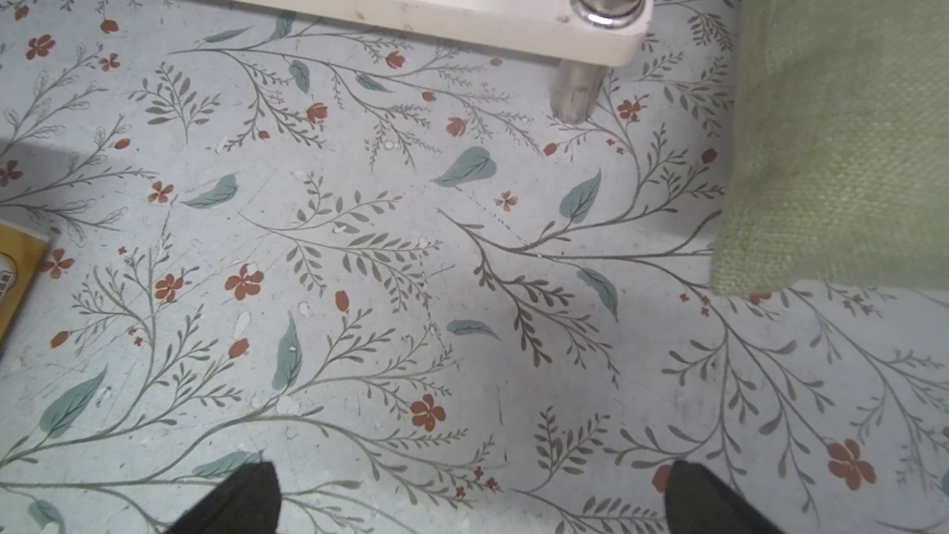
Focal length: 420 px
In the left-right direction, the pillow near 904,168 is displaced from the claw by 12 cm right.
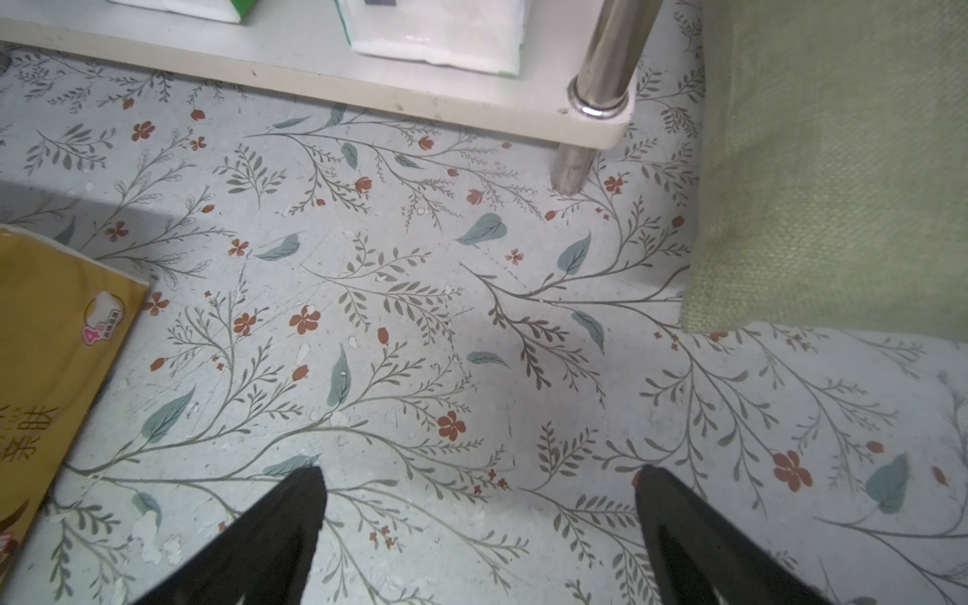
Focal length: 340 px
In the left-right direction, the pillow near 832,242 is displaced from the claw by 12 cm right.
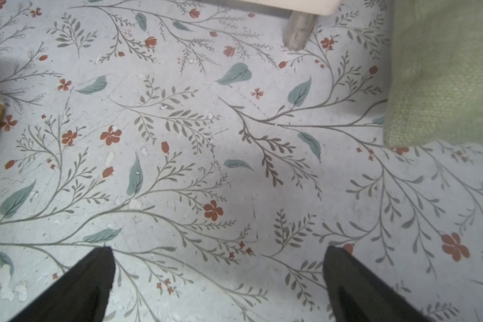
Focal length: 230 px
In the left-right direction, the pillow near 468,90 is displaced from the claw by 12 cm right.
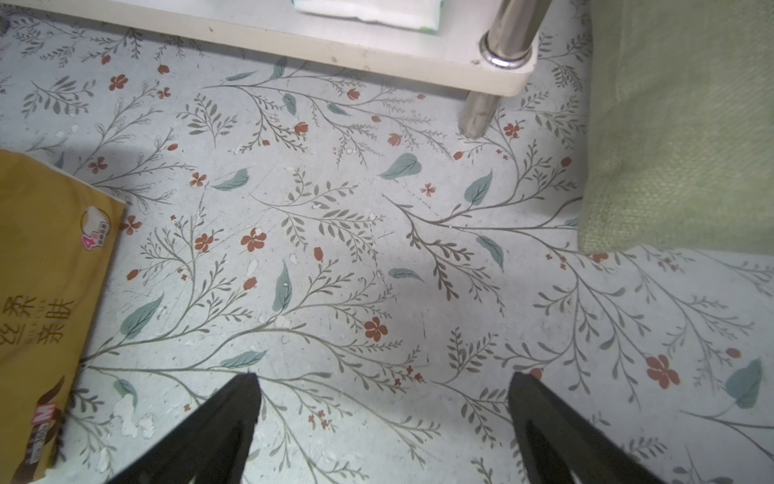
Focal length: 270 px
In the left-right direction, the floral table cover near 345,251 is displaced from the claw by 3 cm left.
